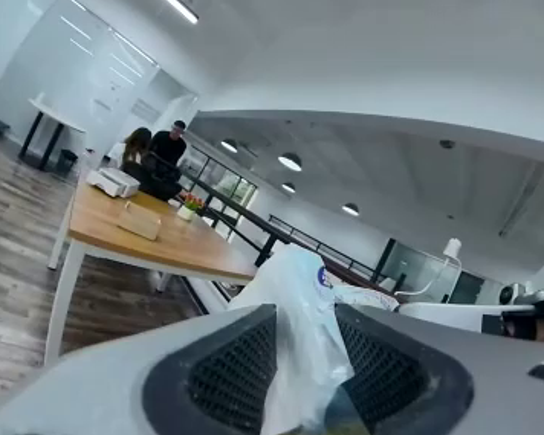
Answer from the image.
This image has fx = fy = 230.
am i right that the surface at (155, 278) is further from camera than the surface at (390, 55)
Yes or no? Yes.
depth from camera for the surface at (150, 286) 1.95 metres.
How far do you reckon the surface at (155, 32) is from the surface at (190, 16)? 1.26 metres.
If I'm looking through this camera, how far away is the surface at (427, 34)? 1.40 metres.
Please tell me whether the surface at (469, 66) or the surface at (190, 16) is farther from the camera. The surface at (190, 16).
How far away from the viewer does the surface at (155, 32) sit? 3.09 metres.
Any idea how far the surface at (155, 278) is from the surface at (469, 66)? 3.23 metres.
